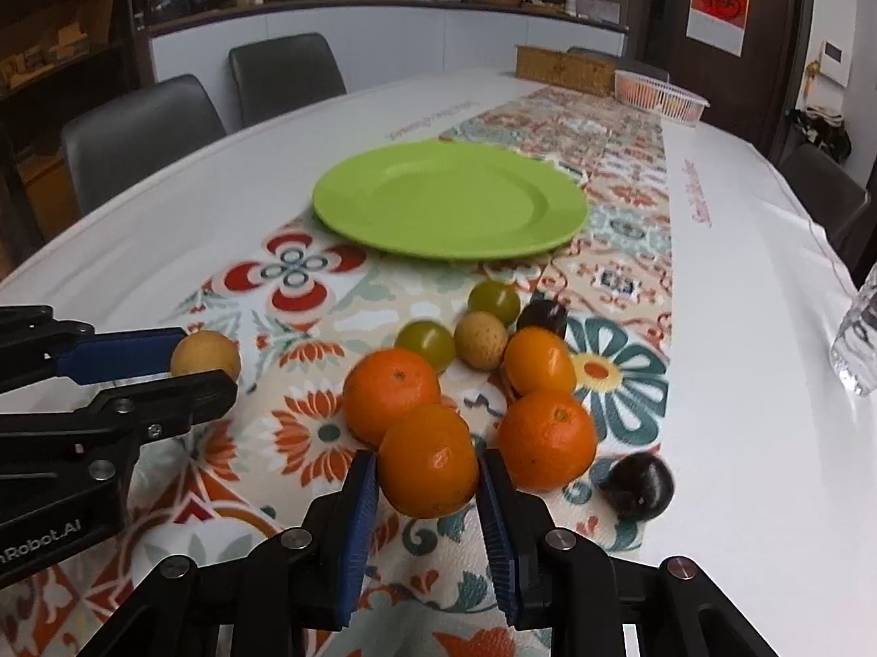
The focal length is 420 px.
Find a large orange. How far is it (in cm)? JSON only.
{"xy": [426, 464], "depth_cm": 10.4}
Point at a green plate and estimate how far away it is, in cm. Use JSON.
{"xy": [438, 200], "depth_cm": 31.7}
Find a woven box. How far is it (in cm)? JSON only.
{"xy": [538, 64], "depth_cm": 85.5}
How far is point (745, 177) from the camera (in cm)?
51.2
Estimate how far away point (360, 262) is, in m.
0.264
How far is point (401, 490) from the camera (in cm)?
10.6
